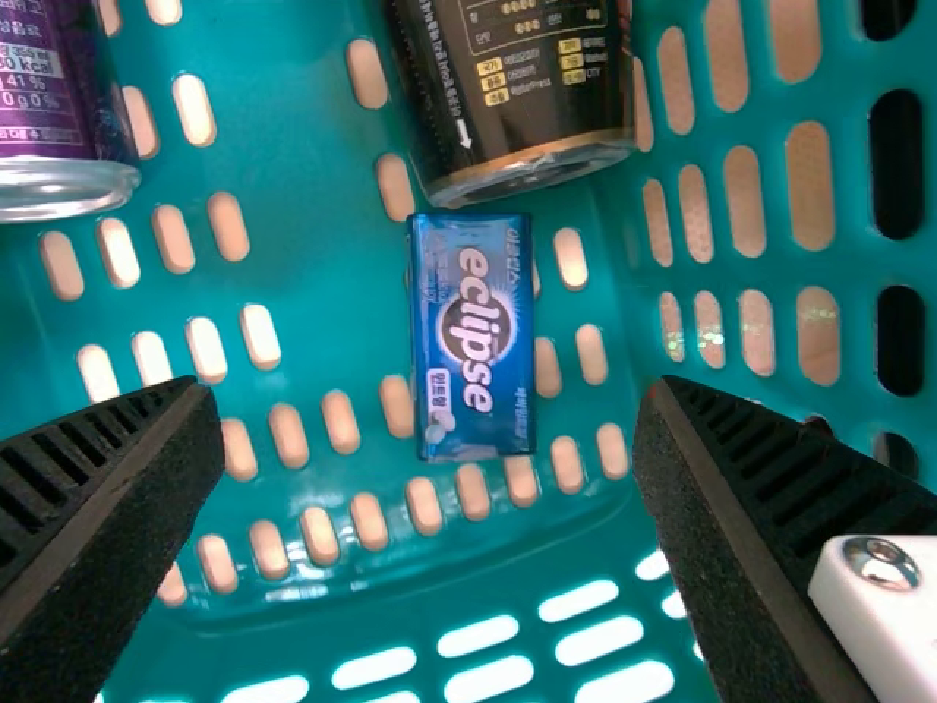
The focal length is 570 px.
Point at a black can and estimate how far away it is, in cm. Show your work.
Pixel: (520, 79)
Edges: (415, 104), (631, 97)
Span in pixels = sqrt((631 - 415)^2 + (104 - 97)^2) = 216 px
Actual span ≈ 5.4 cm
Distance from the camera = focal length * actual span / span in pixels = 570 * 5.4 / 216 = 14.2 cm
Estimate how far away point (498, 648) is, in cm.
17.4
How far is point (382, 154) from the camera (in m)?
0.19
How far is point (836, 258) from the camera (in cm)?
11.5
